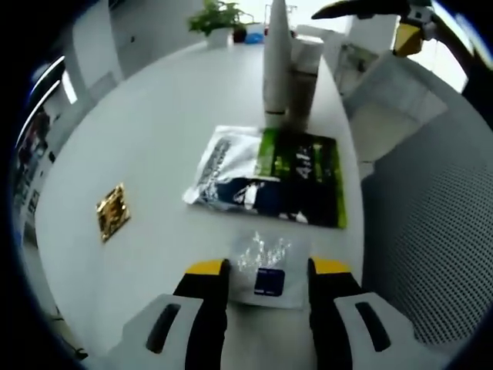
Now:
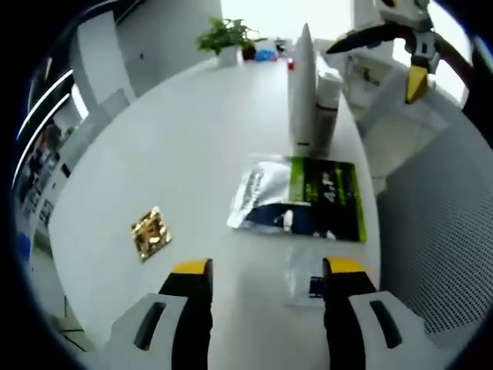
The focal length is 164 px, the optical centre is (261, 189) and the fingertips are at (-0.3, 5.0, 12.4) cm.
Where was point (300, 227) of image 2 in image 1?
[264, 206]
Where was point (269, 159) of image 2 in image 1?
[239, 131]
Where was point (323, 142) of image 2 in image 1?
[301, 113]
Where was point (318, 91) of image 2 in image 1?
[294, 55]
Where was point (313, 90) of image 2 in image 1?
[288, 53]
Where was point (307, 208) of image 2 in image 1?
[275, 184]
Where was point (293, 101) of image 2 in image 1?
[265, 65]
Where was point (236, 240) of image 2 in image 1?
[191, 218]
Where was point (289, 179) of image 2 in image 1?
[257, 151]
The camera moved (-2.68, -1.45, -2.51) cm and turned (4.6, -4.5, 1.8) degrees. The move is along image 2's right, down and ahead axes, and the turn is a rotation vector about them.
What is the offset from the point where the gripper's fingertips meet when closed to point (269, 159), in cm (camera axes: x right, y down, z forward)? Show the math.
Match in image 1: (239, 131)
Lens distortion: too large to triangulate
Depth by eye ~ 23.4 cm
Right of the camera = (x - centre x) * depth / focal length = (269 - 261) * 23.4 / 164 = 1.1 cm
Down from the camera = (y - centre y) * depth / focal length = (159 - 189) * 23.4 / 164 = -4.3 cm
Offset = (right, down, depth) - fingertips = (1.1, -4.3, 23.4) - (-0.3, 5.0, 12.4) = (1.4, -9.3, 11.0) cm
Would the fingertips close on that exact spot? no
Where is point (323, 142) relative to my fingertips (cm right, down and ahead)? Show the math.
Match in image 1: (301, 113)
Lens distortion: too large to triangulate
Depth by eye ~ 20.2 cm
Right of the camera ~ 8.3 cm
Down from the camera ~ -6.2 cm
Offset = (right, down, depth) - fingertips = (8.3, -6.2, 20.2) - (-0.3, 5.0, 12.4) = (8.6, -11.2, 7.8) cm
Would the fingertips close on that exact spot? no
